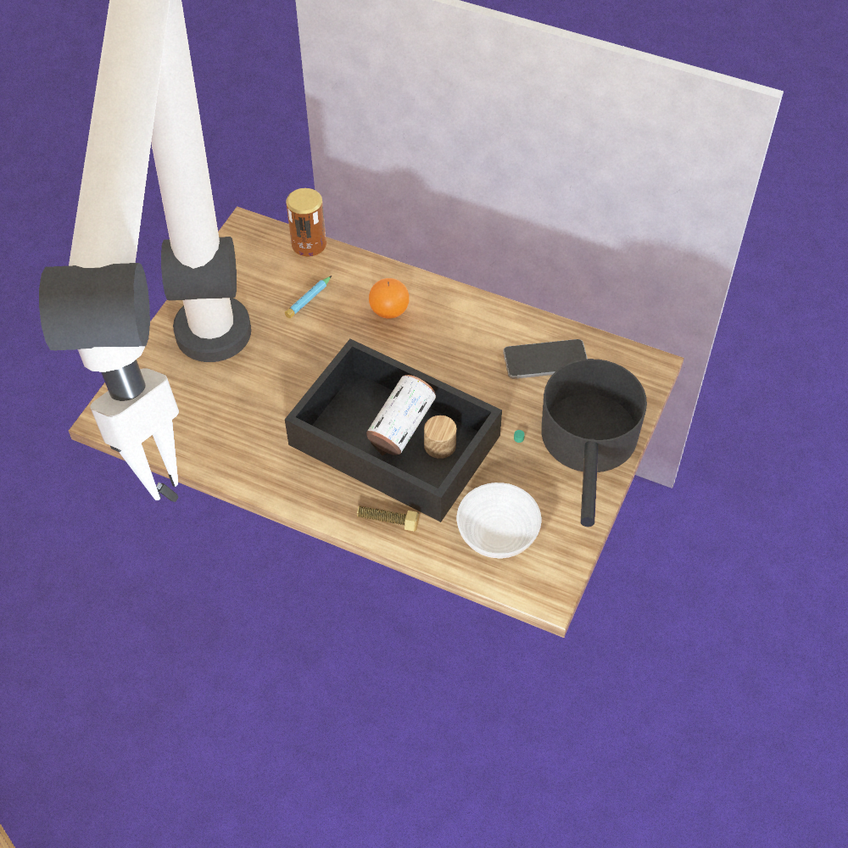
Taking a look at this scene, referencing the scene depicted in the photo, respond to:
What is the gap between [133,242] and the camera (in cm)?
163.1

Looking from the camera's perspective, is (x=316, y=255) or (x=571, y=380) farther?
(x=316, y=255)

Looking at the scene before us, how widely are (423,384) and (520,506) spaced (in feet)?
0.84

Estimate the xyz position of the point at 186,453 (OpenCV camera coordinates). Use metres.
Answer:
(-0.403, 0.050, 2.206)

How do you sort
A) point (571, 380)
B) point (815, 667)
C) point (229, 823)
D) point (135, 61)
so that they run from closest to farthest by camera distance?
point (135, 61), point (571, 380), point (229, 823), point (815, 667)

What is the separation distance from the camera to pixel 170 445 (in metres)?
1.75

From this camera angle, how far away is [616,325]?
110.91 inches

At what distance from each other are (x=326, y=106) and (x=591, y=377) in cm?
87.7

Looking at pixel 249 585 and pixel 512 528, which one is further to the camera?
pixel 249 585

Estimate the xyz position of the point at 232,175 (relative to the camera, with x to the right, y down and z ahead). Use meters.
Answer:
(-0.561, -0.728, 3.827)

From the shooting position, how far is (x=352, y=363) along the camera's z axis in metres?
2.27

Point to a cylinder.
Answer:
[440, 437]

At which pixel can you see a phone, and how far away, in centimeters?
(542, 357), 231.1 centimeters

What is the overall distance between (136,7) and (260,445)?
2.515 ft

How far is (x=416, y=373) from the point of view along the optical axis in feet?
7.24

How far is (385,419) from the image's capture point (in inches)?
83.50

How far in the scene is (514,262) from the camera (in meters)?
2.80

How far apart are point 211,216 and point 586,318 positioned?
1.01 metres

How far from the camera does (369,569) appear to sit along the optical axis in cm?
306.4
